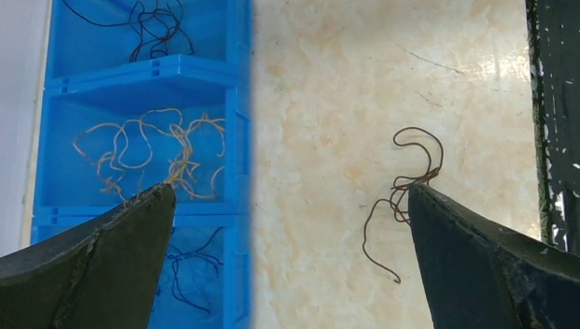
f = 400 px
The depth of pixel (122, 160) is 54.7 centimeters.
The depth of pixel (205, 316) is 48.7 centimeters.
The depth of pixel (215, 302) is 48.5 centimeters.
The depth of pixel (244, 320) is 43.6 centimeters.
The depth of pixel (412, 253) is 41.3 centimeters.
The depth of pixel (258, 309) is 46.9 centimeters.
